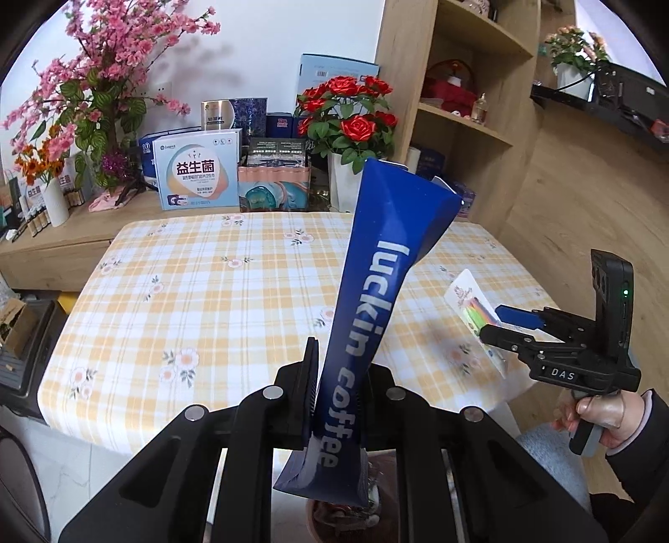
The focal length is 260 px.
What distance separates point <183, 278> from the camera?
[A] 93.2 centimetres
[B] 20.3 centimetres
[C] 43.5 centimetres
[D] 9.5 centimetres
[C]
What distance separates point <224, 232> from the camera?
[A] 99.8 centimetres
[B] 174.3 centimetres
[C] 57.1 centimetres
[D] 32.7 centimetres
[C]
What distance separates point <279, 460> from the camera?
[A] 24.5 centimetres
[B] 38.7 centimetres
[A]
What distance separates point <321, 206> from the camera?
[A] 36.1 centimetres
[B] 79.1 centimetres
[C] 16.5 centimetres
[B]
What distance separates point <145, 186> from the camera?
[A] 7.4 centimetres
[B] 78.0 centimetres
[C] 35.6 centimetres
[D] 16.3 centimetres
[B]
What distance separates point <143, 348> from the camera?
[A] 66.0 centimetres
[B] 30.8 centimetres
[B]
